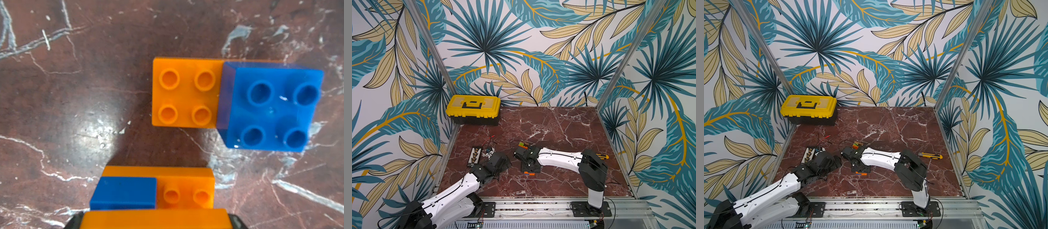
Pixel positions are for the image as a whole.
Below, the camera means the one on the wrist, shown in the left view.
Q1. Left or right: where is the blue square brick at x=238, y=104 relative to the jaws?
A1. right

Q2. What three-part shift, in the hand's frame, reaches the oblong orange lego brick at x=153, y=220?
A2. left 0.1 centimetres / up 1.0 centimetres / back 0.5 centimetres

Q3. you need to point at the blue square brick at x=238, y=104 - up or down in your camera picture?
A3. up

